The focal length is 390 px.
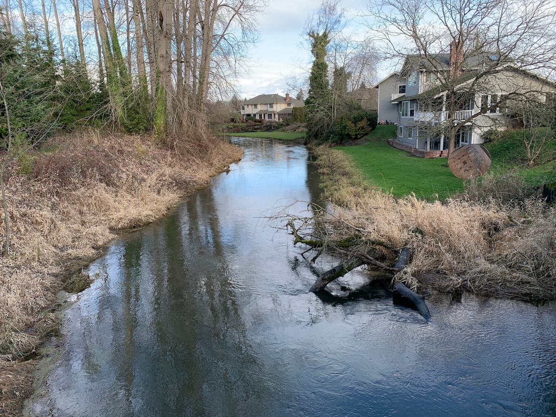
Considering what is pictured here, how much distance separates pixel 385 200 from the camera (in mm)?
11117

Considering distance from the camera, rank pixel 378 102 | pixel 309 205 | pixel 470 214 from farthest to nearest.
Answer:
pixel 378 102
pixel 309 205
pixel 470 214

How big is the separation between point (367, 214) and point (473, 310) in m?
4.00

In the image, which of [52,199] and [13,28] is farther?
[13,28]

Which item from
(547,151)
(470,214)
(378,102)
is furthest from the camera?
(378,102)

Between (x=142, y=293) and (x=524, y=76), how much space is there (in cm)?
2484

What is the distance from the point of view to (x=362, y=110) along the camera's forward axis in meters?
41.2

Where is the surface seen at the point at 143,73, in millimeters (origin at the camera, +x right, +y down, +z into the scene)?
(-6968, -6968, 20391)

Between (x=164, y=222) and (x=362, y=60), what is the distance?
34746mm

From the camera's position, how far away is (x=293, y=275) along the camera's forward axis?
9.27 metres

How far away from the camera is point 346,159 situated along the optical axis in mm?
26797

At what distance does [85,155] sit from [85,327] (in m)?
10.1

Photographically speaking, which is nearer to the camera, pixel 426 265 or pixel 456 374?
pixel 456 374

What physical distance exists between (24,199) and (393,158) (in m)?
21.7

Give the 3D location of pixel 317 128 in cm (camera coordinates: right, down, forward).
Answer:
(415, -842, 4125)

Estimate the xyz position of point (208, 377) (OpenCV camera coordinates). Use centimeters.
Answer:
(-102, 249, 579)

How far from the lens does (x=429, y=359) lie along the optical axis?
609 centimetres

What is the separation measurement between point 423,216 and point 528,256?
7.49 feet

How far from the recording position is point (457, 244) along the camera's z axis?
8859 mm

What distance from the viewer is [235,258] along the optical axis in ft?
34.1

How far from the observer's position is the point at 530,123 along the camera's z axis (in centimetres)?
1891

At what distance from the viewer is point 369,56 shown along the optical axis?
26406mm

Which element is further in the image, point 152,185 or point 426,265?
point 152,185
